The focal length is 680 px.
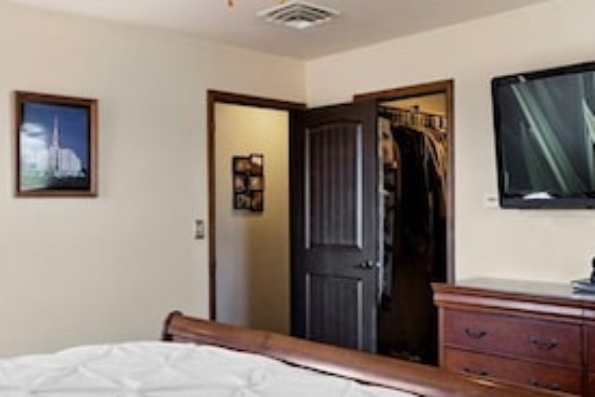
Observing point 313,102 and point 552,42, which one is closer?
point 552,42

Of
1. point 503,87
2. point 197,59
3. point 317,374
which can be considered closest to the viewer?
point 317,374

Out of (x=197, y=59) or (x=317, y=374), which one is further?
(x=197, y=59)

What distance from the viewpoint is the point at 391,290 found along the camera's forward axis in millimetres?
4465

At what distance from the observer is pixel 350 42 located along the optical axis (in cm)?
449

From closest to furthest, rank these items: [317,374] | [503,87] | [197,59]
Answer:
[317,374]
[503,87]
[197,59]

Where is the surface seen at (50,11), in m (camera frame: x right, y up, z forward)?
(-1.36, 1.02, 3.82)

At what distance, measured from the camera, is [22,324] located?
3657mm

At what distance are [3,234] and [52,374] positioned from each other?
5.97ft

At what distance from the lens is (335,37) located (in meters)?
4.38

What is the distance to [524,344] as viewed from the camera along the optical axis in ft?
10.2

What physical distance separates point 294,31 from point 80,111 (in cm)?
137

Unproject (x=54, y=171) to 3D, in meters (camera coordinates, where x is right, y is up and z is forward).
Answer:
(-1.33, 0.14, 3.79)

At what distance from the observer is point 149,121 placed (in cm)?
420

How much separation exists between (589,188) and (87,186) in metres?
2.71

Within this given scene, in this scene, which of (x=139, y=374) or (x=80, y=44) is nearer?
(x=139, y=374)

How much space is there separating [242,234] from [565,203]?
9.56 feet

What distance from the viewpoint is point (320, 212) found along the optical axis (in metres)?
4.70

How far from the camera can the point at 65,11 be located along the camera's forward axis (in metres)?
3.85

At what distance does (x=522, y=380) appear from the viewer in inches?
123

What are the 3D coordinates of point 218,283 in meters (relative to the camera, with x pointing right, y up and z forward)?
(-0.62, -0.69, 5.41)

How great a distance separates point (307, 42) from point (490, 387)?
3.22m

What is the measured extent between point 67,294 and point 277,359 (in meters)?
1.94
